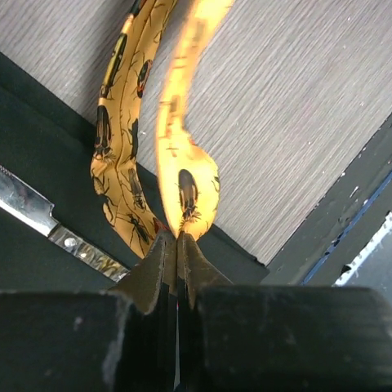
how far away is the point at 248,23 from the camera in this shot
20.4 centimeters
